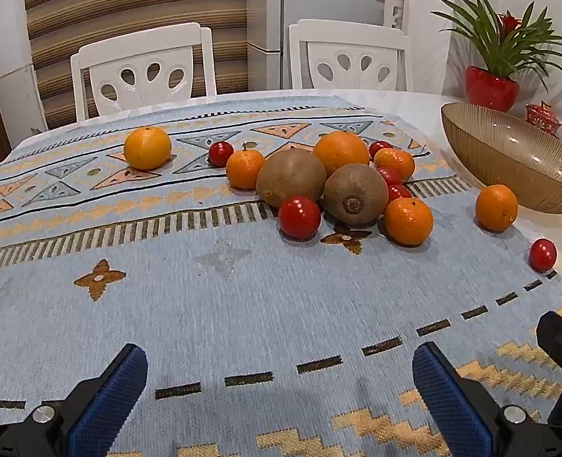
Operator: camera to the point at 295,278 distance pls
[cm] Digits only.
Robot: 22.2
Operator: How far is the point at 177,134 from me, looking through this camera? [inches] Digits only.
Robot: 16.6
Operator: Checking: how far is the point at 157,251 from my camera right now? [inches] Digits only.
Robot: 9.5
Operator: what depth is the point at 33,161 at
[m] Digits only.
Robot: 0.399
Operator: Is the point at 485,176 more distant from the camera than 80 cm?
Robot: no
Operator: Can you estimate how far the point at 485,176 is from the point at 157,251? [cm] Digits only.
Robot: 35.3
